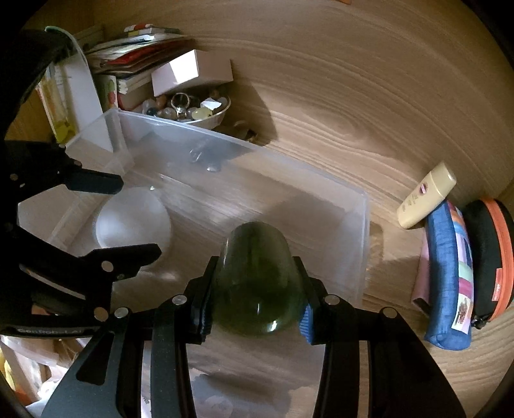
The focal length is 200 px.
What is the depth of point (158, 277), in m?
0.14
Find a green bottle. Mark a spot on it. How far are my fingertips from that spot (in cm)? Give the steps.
Where the fingertips would meet: at (255, 269), depth ≈ 12.9 cm
Green bottle: at (257, 291), depth ≈ 8.0 cm
Ahead = object depth - fingertip depth = 8.0 - 12.9 = -4.9 cm
Right of the fingertips ≈ 0.1 cm
Down from the fingertips ≈ -0.4 cm
Straight-line distance = √(ahead² + right² + down²) = √((-4.9)² + 0.1² + (-0.4)²) = 4.9 cm
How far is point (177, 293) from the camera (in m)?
0.14
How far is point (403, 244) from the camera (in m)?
0.20
